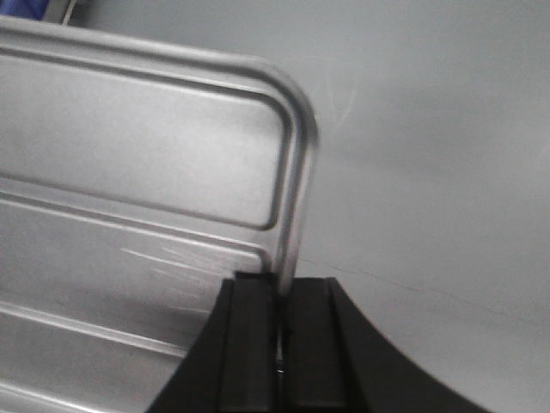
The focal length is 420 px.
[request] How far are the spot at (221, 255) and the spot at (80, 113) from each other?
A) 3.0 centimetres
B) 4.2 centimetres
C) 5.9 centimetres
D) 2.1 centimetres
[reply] C) 5.9 centimetres
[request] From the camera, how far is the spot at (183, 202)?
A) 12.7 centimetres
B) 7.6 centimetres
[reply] A) 12.7 centimetres
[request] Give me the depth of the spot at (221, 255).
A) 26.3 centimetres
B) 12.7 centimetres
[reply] B) 12.7 centimetres
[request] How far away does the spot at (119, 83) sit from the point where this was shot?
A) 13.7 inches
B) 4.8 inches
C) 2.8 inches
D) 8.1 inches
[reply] B) 4.8 inches
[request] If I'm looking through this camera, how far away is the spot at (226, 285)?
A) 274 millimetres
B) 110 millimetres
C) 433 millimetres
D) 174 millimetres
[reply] B) 110 millimetres
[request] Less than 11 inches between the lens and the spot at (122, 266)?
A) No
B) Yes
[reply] B) Yes
